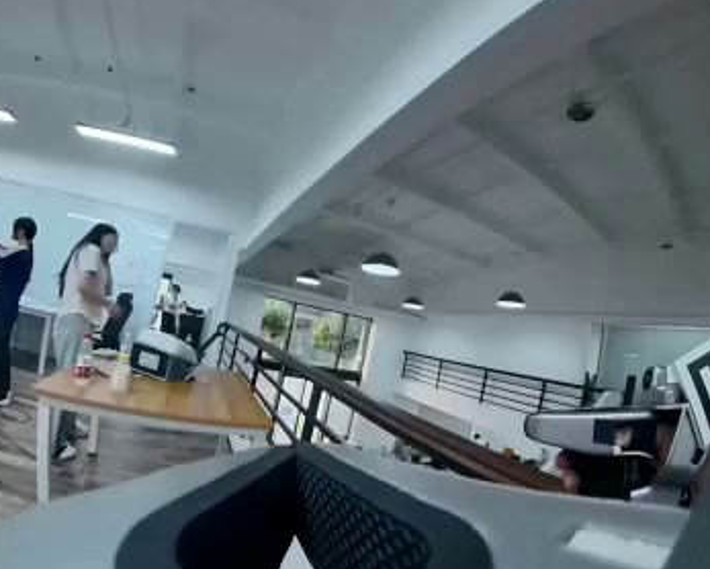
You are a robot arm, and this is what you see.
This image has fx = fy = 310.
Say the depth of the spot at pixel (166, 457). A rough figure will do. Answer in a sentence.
From the lens, the spot at pixel (166, 457) is about 6 ft away.
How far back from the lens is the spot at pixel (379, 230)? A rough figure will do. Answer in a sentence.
From the viewpoint of this photo, the spot at pixel (379, 230) is 20 ft away.
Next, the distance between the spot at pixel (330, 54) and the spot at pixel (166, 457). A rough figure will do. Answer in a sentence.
A straight line from the spot at pixel (330, 54) to the spot at pixel (166, 457) would be 12 ft long.
